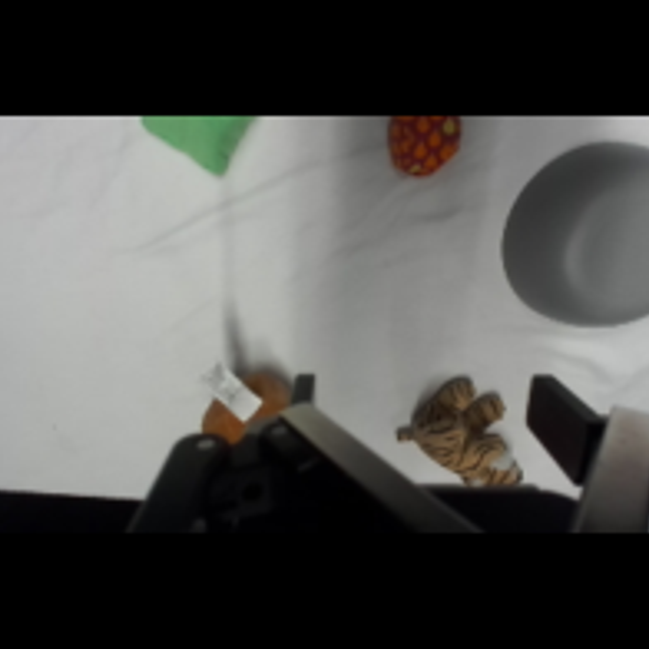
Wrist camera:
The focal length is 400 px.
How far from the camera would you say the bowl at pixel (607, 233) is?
The camera sees the bowl at pixel (607, 233) at a depth of 12.7 in.
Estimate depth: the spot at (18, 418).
From the lens, the spot at (18, 418) is about 19.8 in away.
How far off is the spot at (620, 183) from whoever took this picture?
The scene depth at the spot at (620, 183) is 12.3 in.
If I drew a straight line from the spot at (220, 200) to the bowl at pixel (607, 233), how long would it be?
In the real scene, the spot at (220, 200) and the bowl at pixel (607, 233) are separated by 13.7 in, point to point.
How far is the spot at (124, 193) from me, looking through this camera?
The spot at (124, 193) is at a depth of 15.9 in.
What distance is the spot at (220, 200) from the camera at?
Judging by eye, the spot at (220, 200) is 15.6 in from the camera.
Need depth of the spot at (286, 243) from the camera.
From the lens, the spot at (286, 243) is about 15.9 in away.
